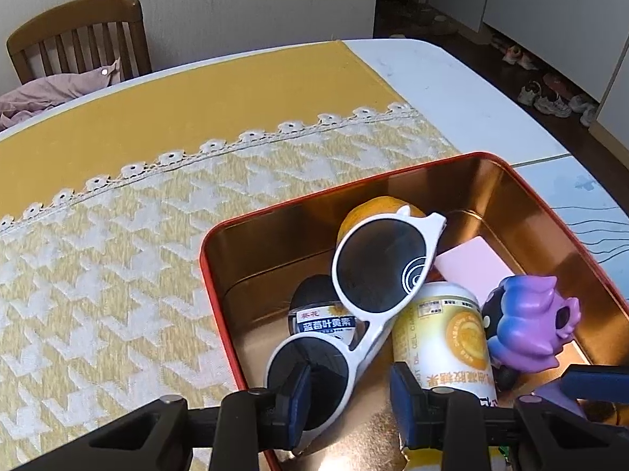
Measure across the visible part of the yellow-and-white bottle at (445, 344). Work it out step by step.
True size: about 4.3 cm
Edge pixels: (393, 354), (485, 337)
Size in the image = sqrt((485 - 393)^2 + (354 - 337)^2) = 94 px
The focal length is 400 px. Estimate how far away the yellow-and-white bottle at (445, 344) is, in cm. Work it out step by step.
Depth = focal length * true size / size in the image = 400 * 4.3 / 94 = 18.3 cm
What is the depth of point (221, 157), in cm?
30.7
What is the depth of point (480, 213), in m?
0.27
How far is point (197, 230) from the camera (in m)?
0.27
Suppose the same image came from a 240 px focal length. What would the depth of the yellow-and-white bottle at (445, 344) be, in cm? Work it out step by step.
Depth = focal length * true size / size in the image = 240 * 4.3 / 94 = 11.0 cm
